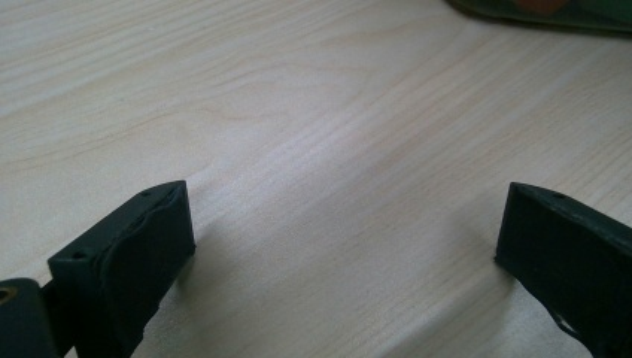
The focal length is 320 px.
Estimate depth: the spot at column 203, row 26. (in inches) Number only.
6
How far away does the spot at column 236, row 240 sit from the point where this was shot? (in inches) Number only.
4
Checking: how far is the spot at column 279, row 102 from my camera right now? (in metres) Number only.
0.12
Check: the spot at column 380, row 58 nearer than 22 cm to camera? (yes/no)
yes
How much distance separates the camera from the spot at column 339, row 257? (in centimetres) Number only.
10
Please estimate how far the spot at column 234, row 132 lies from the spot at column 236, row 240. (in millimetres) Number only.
40
